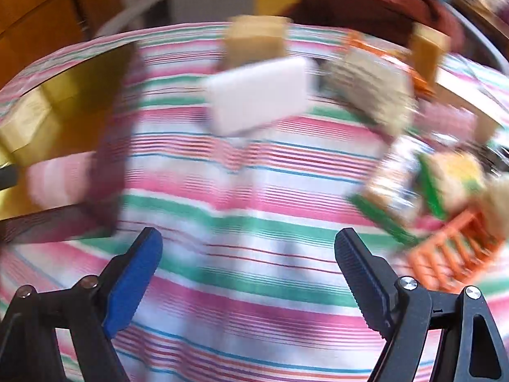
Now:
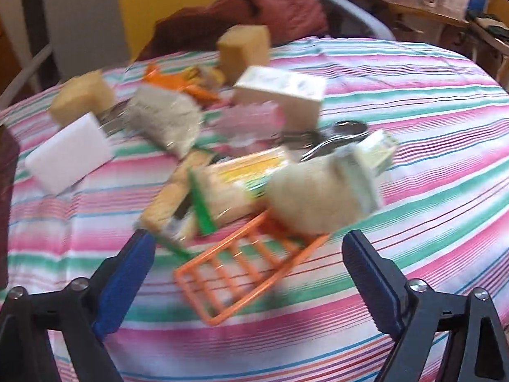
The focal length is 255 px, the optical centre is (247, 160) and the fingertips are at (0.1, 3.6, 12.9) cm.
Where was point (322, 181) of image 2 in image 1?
out of view
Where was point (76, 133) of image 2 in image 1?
[285, 71]
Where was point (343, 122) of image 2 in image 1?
[504, 147]
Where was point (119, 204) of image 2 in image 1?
[320, 167]
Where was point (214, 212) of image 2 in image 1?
[446, 200]
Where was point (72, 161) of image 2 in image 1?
[265, 101]
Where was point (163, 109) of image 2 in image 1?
[383, 81]
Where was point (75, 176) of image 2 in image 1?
[255, 121]
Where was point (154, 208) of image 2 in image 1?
[375, 181]
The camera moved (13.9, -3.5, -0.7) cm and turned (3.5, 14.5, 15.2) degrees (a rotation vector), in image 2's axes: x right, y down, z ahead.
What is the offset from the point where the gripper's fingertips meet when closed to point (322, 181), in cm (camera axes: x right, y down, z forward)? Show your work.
In image 1: out of view, so can't triangulate
Depth ≈ 16.5 cm
Right of the camera ≈ 5.1 cm
Down from the camera ≈ 1.4 cm
From the fingertips = (right, down, depth) − fingertips = (5.1, 1.4, 16.5) − (0.1, 3.6, 12.9) = (5.0, -2.2, 3.6) cm
Between the fingers? no
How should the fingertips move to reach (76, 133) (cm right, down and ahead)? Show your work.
In image 1: (285, 71)
Lens distortion: too large to triangulate
Depth ≈ 22.0 cm
Right of the camera ≈ -17.7 cm
Down from the camera ≈ -2.8 cm
From the fingertips = (right, down, depth) − fingertips = (-17.7, -2.8, 22.0) − (0.1, 3.6, 12.9) = (-17.8, -6.4, 9.1) cm
Between the fingers? no
